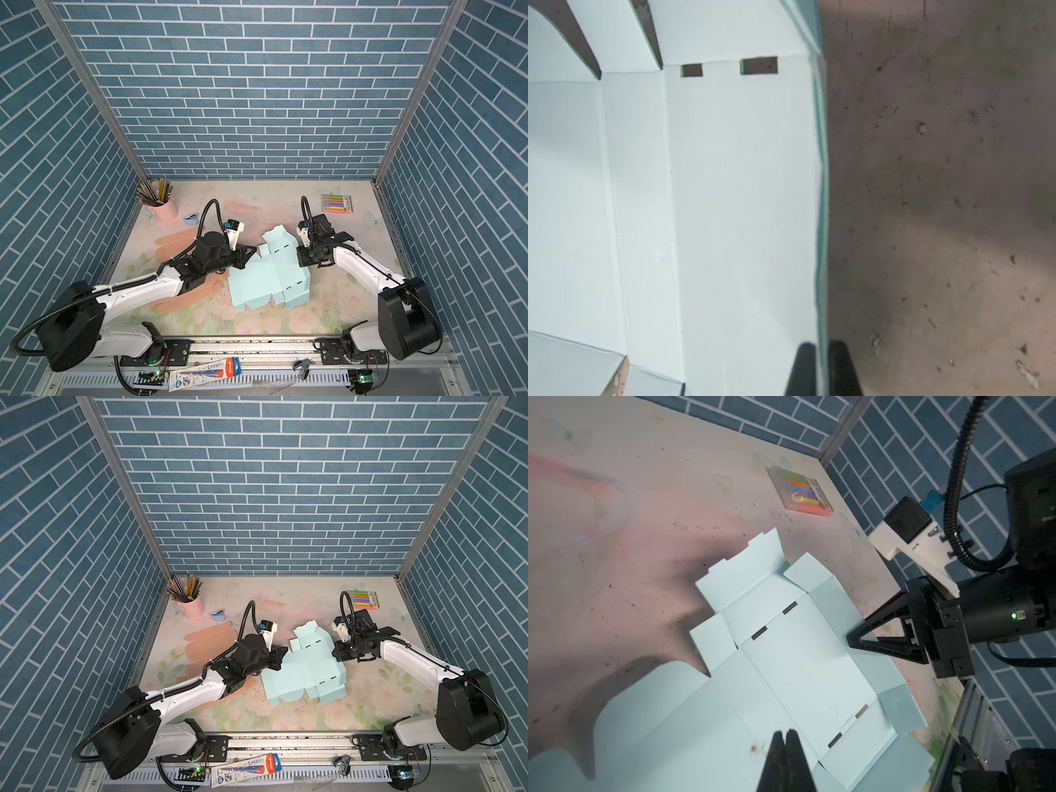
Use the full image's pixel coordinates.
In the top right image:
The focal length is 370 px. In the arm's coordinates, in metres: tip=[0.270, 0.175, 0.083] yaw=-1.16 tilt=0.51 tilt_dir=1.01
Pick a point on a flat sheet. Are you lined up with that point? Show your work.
Flat sheet: pixel (728, 177)
Spot straight below the gripper: (862, 266)
Error right in the picture ≈ -0.039 m
Error up in the picture ≈ 0.040 m
Picture right, in the arm's axes = (cos(yaw), sin(yaw)) = (cos(-1.16), sin(-1.16)) = (0.399, -0.917)
Picture up, in the arm's axes = (-sin(yaw), cos(yaw)) = (0.917, 0.399)
Move = error right * picture right + error up * picture up = -0.039 * (0.399, -0.917) + 0.040 * (0.917, 0.399) = (0.021, 0.052) m
Goal = tip + move = (0.270, 0.175) + (0.021, 0.052) = (0.291, 0.227) m
Distance to move = sqrt(0.021^2 + 0.052^2) = 0.056 m
Lined up (within 0.02 m)? 0.056 >= 0.02, so no
